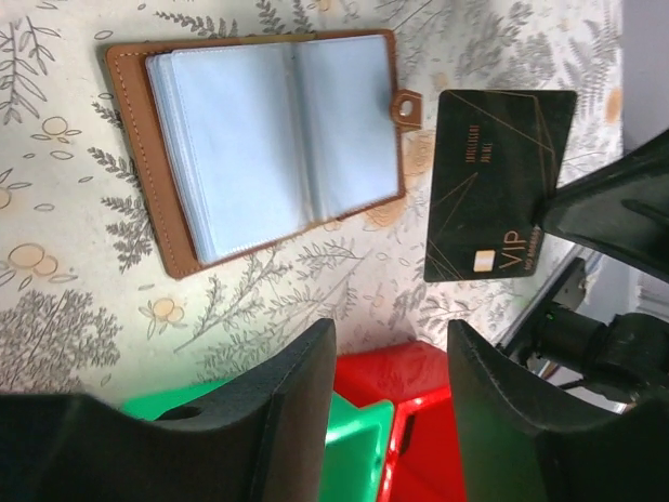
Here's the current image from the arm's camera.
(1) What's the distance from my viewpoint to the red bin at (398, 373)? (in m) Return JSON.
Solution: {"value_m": 0.307}
